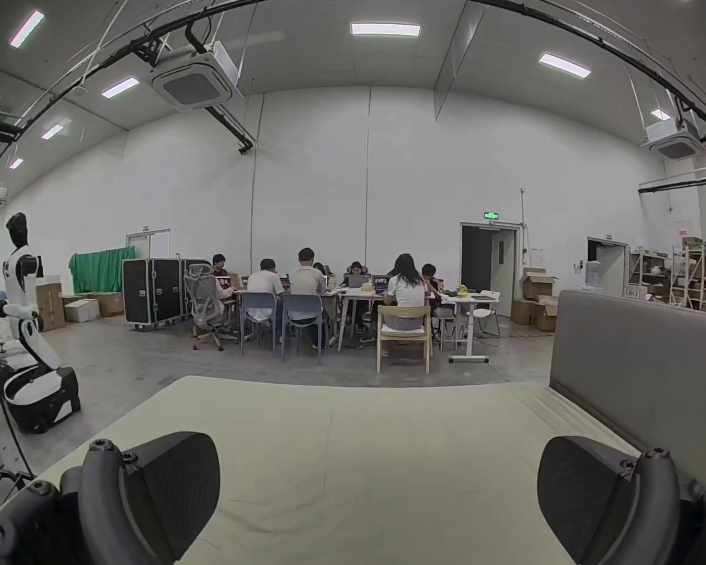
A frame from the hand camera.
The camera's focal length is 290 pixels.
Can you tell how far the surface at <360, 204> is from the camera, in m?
5.918 m.
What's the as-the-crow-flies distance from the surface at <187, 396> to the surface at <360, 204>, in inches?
209.8 in.
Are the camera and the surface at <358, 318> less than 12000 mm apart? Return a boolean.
True
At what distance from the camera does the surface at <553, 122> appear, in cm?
548.4 cm.
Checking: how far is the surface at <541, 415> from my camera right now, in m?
0.911 m.
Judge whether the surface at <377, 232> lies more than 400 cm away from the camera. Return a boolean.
True
